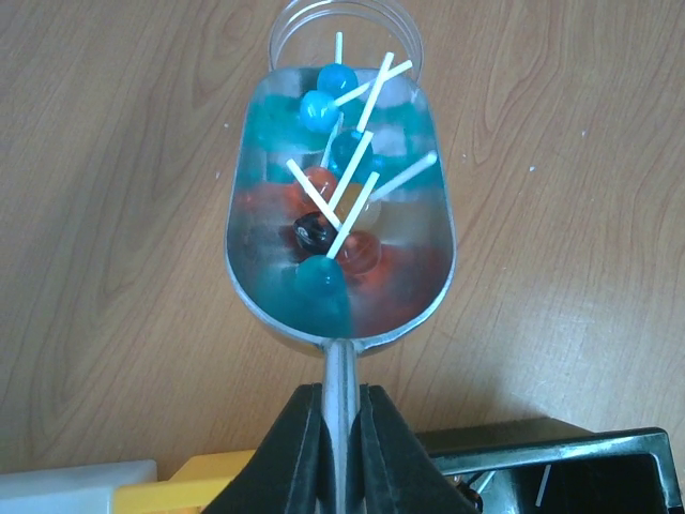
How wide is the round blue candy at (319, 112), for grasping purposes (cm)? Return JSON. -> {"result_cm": 1.3}
